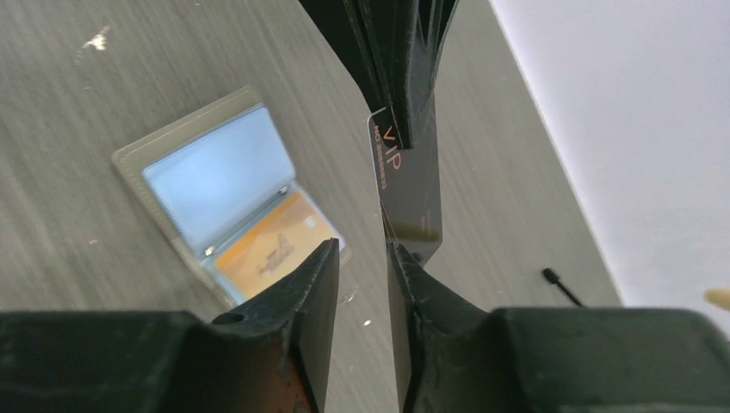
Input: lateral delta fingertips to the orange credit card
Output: left: 2.4 inches
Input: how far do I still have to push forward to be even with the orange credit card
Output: around 2.7 inches
